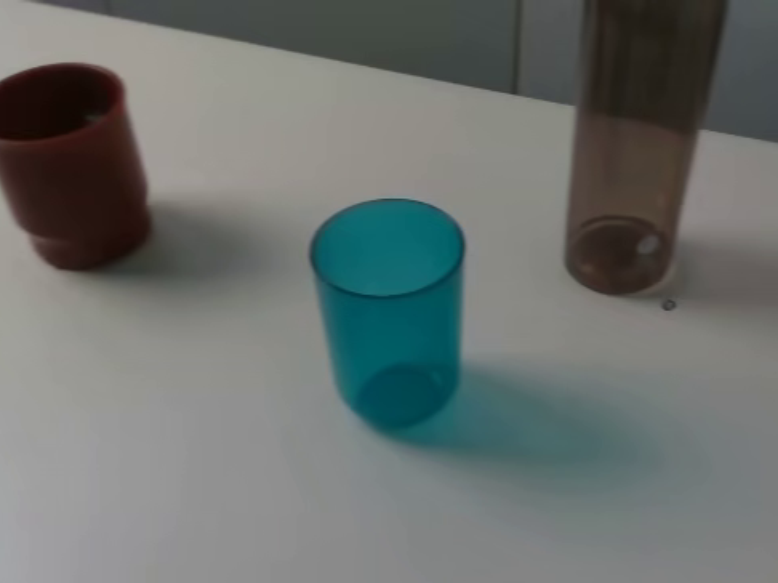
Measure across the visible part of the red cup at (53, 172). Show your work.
True span ≈ 7.4 cm
Edges: (4, 195), (134, 135)
Span in pixels = √((134 − 4)² + (195 − 135)²) = 143 px
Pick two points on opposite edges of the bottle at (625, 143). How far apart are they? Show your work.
True span ≈ 5.7 cm
Edges: (575, 139), (694, 149)
Span in pixels = √((694 − 575)² + (149 − 139)²) = 119 px
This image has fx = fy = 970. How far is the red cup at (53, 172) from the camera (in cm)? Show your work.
Depth = focal length × true span / span in pixels = 970 × 7.4 / 143 = 50.2 cm
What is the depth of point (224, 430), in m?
0.478
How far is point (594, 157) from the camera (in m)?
0.476
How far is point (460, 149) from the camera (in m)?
0.623
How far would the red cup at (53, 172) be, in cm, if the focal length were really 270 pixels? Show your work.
Depth = focal length × true span / span in pixels = 270 × 7.4 / 143 = 14.0 cm
